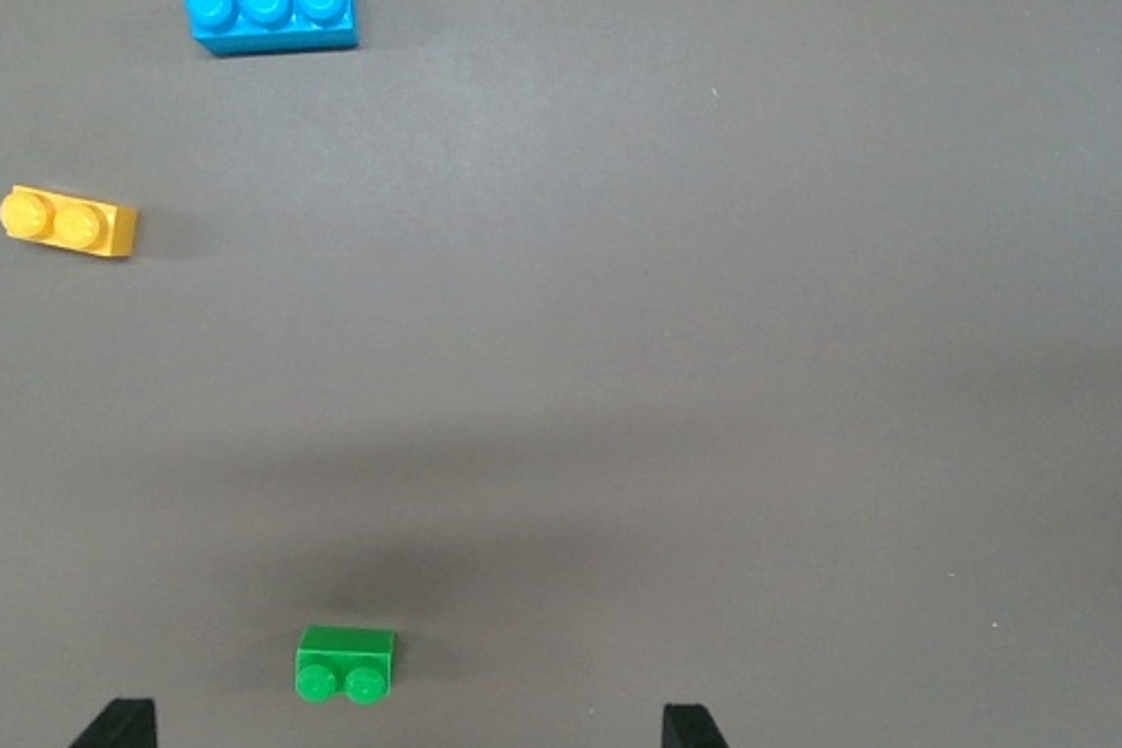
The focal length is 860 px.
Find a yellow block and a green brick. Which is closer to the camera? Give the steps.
Yellow block: pixel (60, 221), depth ≈ 50.5 cm
Green brick: pixel (336, 658), depth ≈ 56.3 cm
Compare the depths: 50.5 < 56.3
Answer: yellow block
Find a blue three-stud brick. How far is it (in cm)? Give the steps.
Location: (263, 14)
Opposite edges: (188, 17), (353, 8)
Span in the image = √((353 − 188)² + (17 − 8)²) = 165 px
True span ≈ 9.4 cm
Distance from the camera = focal length × true span ÷ span in the image = 860 × 9.4 ÷ 165 = 49.0 cm
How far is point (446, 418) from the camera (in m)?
0.58
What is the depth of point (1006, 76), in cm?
55.3
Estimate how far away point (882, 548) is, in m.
0.60
